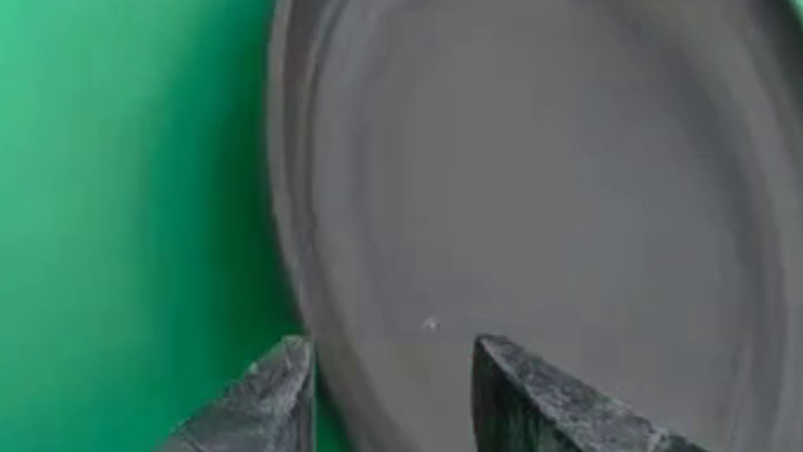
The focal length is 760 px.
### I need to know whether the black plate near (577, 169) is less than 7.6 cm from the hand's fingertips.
nope

